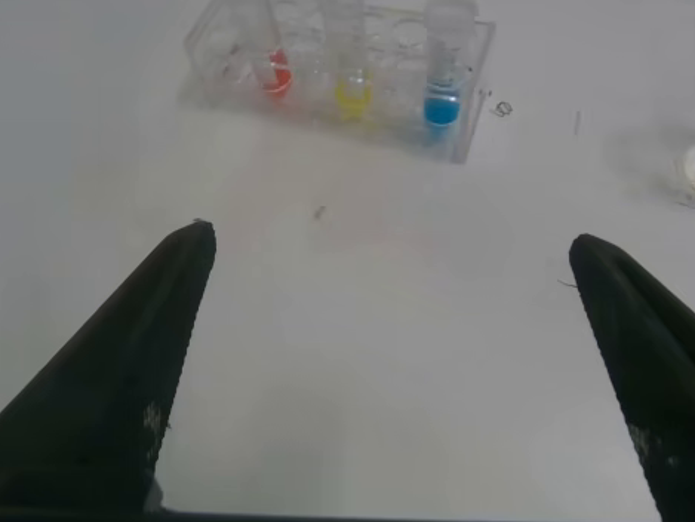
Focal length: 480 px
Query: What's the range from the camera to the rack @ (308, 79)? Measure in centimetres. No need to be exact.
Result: 44 centimetres
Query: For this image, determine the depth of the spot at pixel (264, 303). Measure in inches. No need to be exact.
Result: 14 inches
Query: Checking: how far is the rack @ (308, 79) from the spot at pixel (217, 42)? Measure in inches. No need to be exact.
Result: 4 inches
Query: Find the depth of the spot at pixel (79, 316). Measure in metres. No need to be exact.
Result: 0.38 metres
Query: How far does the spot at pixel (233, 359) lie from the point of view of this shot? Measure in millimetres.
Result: 347 millimetres
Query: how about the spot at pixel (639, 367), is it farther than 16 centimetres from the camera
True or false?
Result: false
